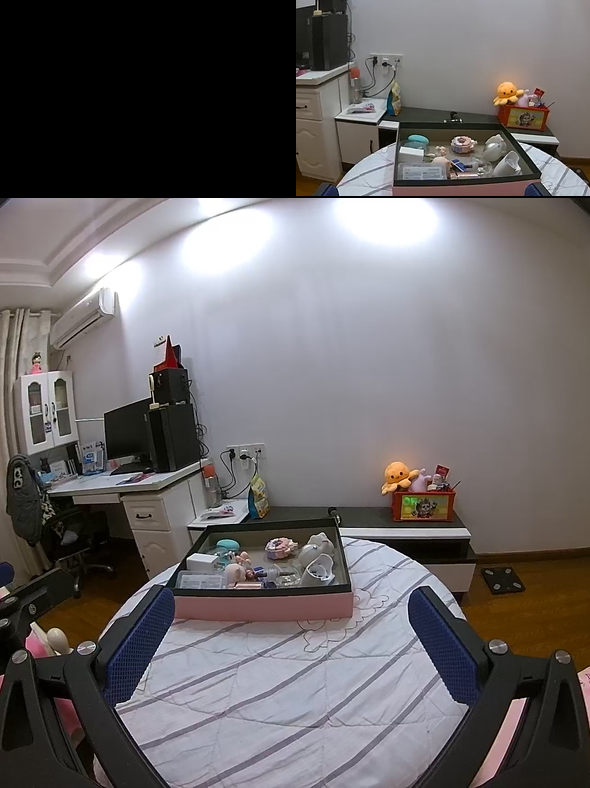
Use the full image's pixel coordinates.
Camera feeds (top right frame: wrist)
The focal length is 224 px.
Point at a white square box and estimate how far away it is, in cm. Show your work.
Location: (412, 155)
Edges: (397, 154), (423, 155)
Size in the image = √((423 - 397)² + (155 - 154)²) = 26 px
Actual size ≈ 5.1 cm
Distance from the camera = focal length × actual size / size in the image = 224 × 5.1 / 26 = 43.9 cm
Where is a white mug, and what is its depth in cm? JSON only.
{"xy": [507, 164], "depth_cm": 40.5}
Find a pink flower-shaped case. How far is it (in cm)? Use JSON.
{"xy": [463, 144], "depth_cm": 52.8}
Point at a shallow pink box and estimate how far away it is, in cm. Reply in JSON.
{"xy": [464, 193], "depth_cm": 36.8}
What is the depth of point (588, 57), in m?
1.361
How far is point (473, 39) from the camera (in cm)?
144.0
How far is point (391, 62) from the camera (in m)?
1.555
